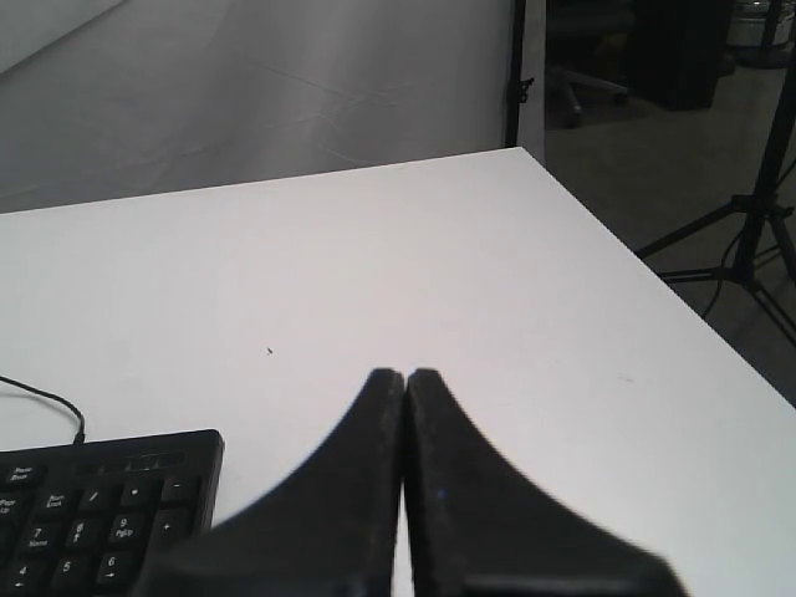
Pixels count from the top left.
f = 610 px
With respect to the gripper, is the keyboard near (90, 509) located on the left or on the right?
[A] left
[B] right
A

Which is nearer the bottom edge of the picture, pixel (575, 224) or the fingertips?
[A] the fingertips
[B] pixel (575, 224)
A

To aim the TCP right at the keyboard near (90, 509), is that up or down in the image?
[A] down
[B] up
A

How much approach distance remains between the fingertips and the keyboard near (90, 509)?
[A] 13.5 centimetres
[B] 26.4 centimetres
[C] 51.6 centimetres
A

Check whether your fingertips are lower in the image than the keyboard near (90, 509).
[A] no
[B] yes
A

